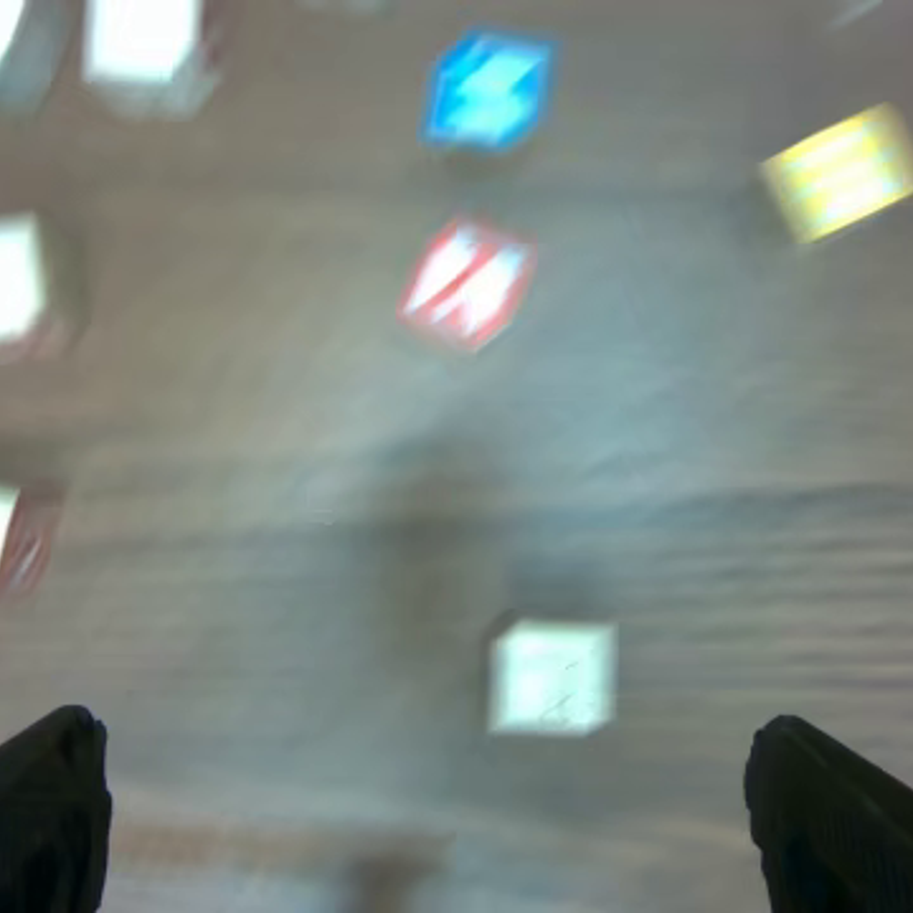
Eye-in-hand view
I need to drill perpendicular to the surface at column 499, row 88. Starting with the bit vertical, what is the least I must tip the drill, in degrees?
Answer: 6
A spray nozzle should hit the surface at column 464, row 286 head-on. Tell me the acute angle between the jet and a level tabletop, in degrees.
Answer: 87
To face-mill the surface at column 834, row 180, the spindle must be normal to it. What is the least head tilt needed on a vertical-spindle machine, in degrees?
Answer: 6
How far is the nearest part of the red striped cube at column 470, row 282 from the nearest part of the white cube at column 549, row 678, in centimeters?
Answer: 8
